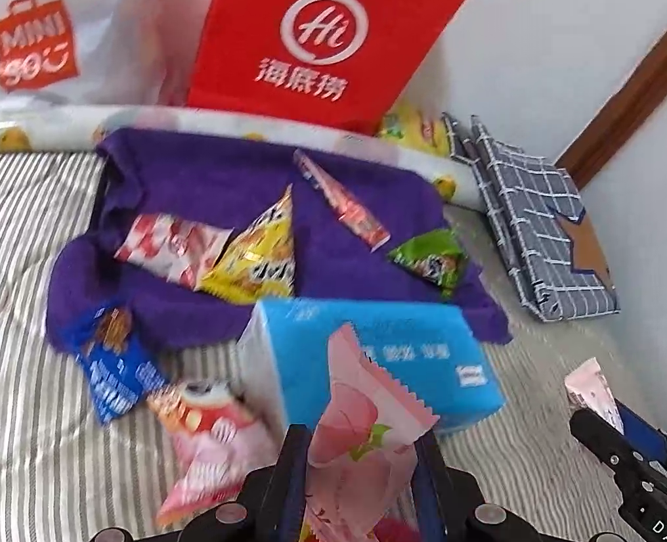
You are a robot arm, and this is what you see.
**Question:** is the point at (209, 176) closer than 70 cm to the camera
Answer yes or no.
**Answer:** yes

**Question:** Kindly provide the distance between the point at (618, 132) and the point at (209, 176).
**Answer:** Roughly 71.5 cm.

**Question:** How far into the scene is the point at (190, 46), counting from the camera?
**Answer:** Its depth is about 42.9 cm.

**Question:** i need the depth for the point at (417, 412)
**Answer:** It's roughly 11.0 cm from the lens.

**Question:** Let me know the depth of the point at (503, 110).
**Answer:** Roughly 60.7 cm.

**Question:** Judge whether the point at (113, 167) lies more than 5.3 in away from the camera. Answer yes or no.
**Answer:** yes

